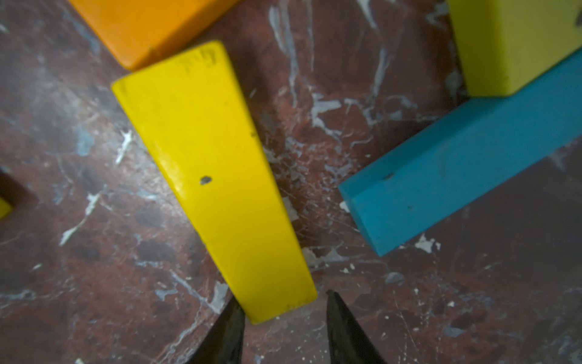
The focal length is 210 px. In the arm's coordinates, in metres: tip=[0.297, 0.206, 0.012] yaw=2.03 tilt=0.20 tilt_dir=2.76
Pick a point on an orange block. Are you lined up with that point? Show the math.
Orange block: pixel (144, 29)
Going straight down, the gripper lands at: (285, 299)
Error right in the picture ~ -0.035 m
Error up in the picture ~ 0.096 m
Picture right, in the arm's axes = (cos(yaw), sin(yaw)) = (cos(2.03), sin(2.03)) = (-0.443, 0.896)
Picture up, in the arm's axes = (-sin(yaw), cos(yaw)) = (-0.896, -0.443)
Move = error right * picture right + error up * picture up = -0.035 * (-0.443, 0.896) + 0.096 * (-0.896, -0.443) = (-0.071, -0.074) m
Goal = tip + move = (0.297, 0.206) + (-0.071, -0.074) = (0.226, 0.132) m
Length of the move = sqrt((-0.071)**2 + (-0.074)**2) = 0.103 m
Lined up (within 0.02 m)? 0.103 >= 0.02, so no
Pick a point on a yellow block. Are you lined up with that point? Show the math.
Yellow block: pixel (182, 102)
Going straight down, the gripper lands at: (285, 299)
Error right in the picture ~ -0.029 m
Error up in the picture ~ 0.080 m
Picture right, in the arm's axes = (cos(yaw), sin(yaw)) = (cos(2.03), sin(2.03)) = (-0.443, 0.896)
Picture up, in the arm's axes = (-sin(yaw), cos(yaw)) = (-0.896, -0.443)
Move = error right * picture right + error up * picture up = -0.029 * (-0.443, 0.896) + 0.080 * (-0.896, -0.443) = (-0.059, -0.061) m
Goal = tip + move = (0.297, 0.206) + (-0.059, -0.061) = (0.238, 0.145) m
Length of the move = sqrt((-0.059)**2 + (-0.061)**2) = 0.085 m
Lined up (within 0.02 m)? 0.085 >= 0.02, so no
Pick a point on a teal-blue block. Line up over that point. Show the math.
Teal-blue block: pixel (496, 135)
Going straight down, the gripper lands at: (285, 299)
Error right in the picture ~ 0.072 m
Error up in the picture ~ 0.071 m
Picture right, in the arm's axes = (cos(yaw), sin(yaw)) = (cos(2.03), sin(2.03)) = (-0.443, 0.896)
Picture up, in the arm's axes = (-sin(yaw), cos(yaw)) = (-0.896, -0.443)
Move = error right * picture right + error up * picture up = 0.072 * (-0.443, 0.896) + 0.071 * (-0.896, -0.443) = (-0.096, 0.033) m
Goal = tip + move = (0.297, 0.206) + (-0.096, 0.033) = (0.201, 0.239) m
Length of the move = sqrt((-0.096)**2 + 0.033**2) = 0.102 m
Lined up already (within 0.02 m)? 0.102 >= 0.02, so no
